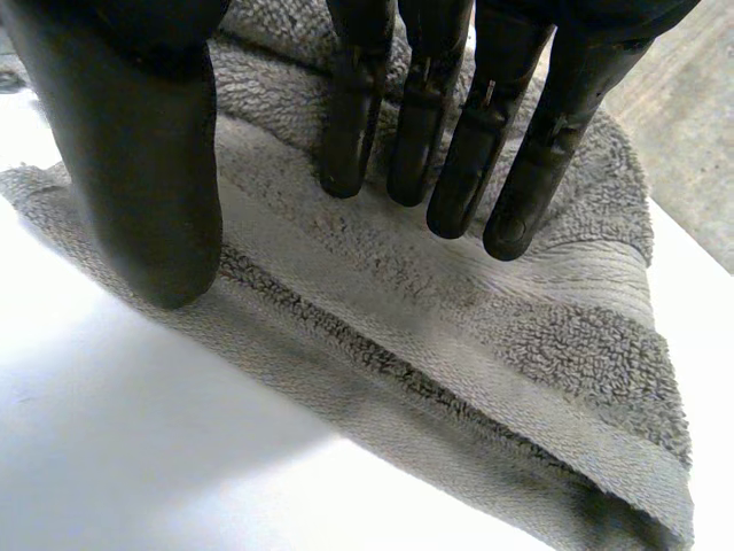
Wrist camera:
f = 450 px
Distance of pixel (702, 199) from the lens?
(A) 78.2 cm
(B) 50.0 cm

B

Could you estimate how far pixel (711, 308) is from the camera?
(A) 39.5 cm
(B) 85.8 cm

A

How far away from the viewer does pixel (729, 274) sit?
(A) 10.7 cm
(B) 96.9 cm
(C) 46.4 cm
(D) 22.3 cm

C

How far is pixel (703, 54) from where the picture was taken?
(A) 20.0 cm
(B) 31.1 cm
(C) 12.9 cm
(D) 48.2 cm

D

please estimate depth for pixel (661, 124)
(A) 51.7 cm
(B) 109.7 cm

A

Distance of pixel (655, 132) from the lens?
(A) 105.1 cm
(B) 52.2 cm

B

